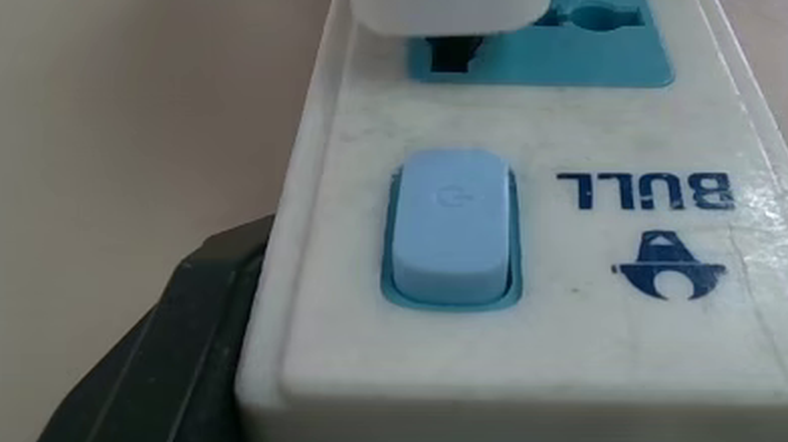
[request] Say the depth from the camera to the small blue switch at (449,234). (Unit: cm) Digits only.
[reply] 7.4
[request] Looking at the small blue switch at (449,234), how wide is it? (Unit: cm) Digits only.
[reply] 1.1
